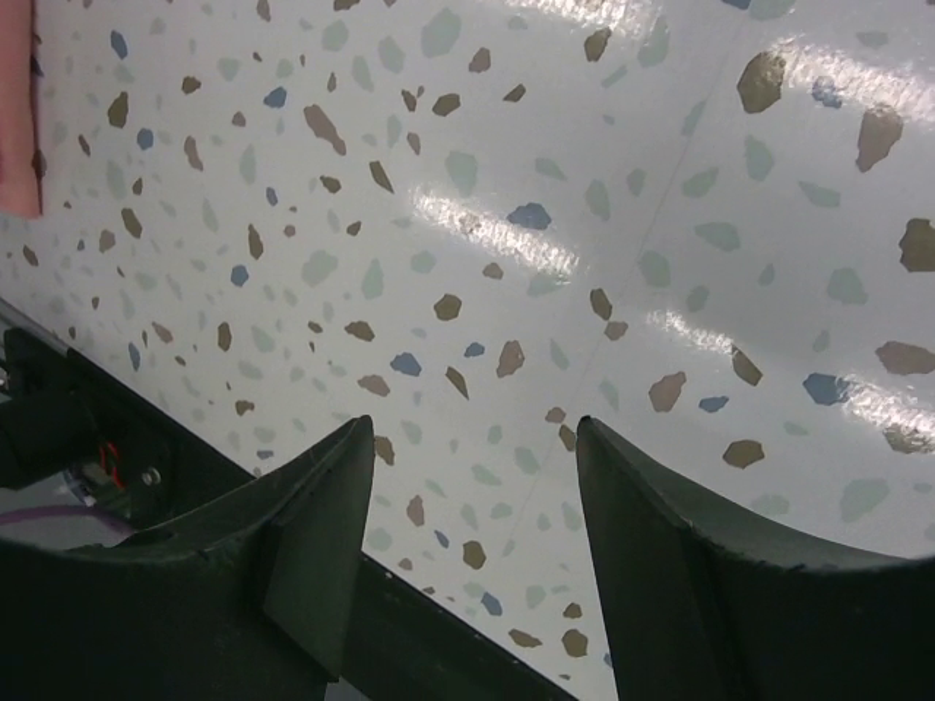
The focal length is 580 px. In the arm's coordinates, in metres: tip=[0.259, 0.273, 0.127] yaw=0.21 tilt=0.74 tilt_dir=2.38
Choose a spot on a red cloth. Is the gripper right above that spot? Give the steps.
Red cloth: pixel (10, 174)
Going straight down, the gripper lands at: (599, 333)
Error right in the picture ≈ -0.398 m
Error up in the picture ≈ 0.070 m
Picture right, in the arm's axes = (cos(yaw), sin(yaw)) = (cos(0.21), sin(0.21)) = (0.978, 0.208)
Picture up, in the arm's axes = (-sin(yaw), cos(yaw)) = (-0.208, 0.978)
Move = error right × picture right + error up × picture up = -0.398 × (0.978, 0.208) + 0.070 × (-0.208, 0.978) = (-0.404, -0.014) m
Target = tip + move = (0.259, 0.273) + (-0.404, -0.014) = (-0.145, 0.259) m
Distance to move = √((-0.404)² + (-0.014)²) = 0.404 m
Lined up (within 0.02 m)? 0.404 ≥ 0.02, so no
